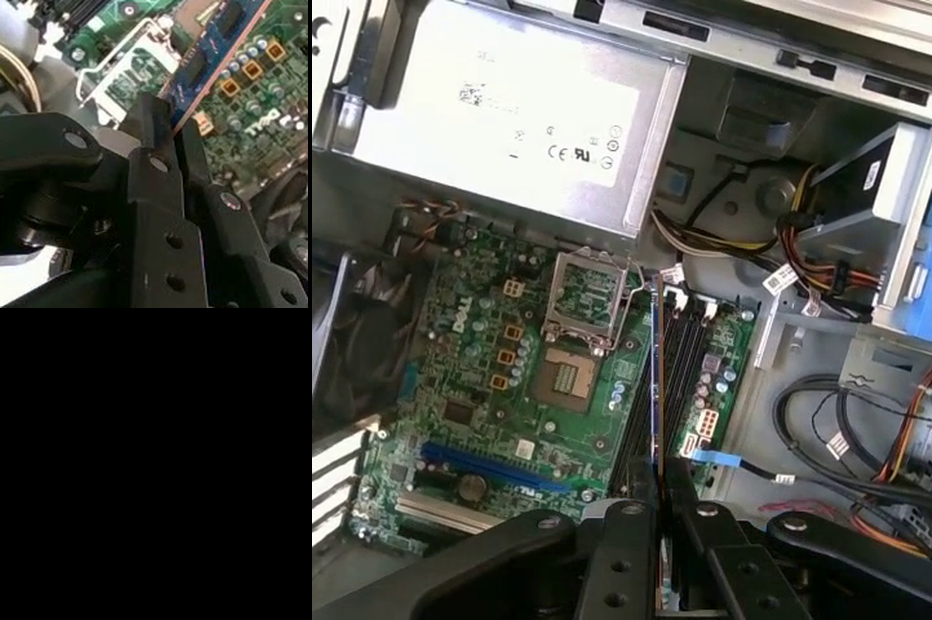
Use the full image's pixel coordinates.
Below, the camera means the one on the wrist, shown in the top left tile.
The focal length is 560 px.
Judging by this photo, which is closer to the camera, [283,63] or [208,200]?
[208,200]

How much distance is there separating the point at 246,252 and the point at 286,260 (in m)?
0.014

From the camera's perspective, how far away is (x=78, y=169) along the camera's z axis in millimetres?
104

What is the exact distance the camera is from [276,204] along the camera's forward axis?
34.0 centimetres

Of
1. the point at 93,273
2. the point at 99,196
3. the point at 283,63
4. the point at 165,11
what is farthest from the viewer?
the point at 283,63

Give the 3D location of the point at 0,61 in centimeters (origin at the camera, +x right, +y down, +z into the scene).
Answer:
(-9.8, -5.9, 35.1)

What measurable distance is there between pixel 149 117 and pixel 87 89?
21.1cm

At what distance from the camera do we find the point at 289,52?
1.186ft

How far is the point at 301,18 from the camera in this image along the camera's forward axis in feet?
1.148

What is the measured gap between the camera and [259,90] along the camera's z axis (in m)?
0.374

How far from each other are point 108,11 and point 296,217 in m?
0.166

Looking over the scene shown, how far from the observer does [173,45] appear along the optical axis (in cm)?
35.1

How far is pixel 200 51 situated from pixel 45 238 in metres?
0.071

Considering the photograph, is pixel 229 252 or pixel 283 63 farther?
pixel 283 63

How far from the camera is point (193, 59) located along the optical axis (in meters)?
0.154

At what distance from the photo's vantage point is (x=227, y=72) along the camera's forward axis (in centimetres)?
35.6

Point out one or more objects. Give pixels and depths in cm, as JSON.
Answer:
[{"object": "ram", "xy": [241, 6], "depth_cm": 14.4}]

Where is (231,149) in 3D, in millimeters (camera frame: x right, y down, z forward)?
(55, -3, 396)
